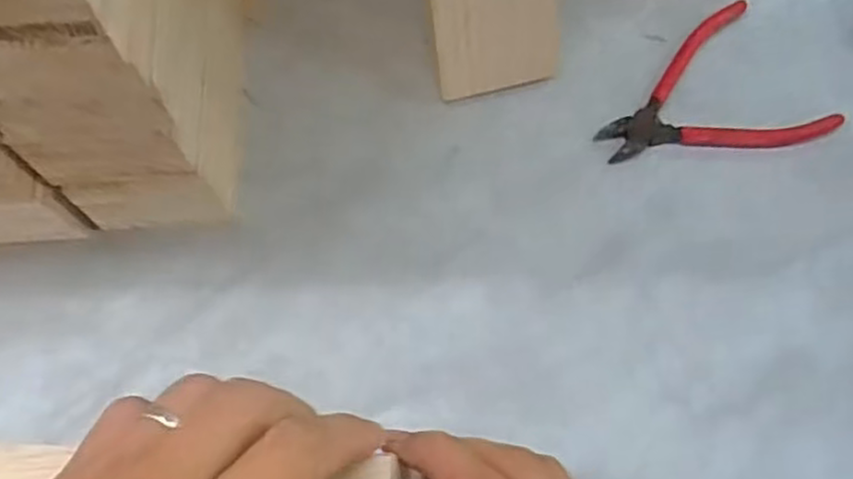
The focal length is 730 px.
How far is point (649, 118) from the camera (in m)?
0.458
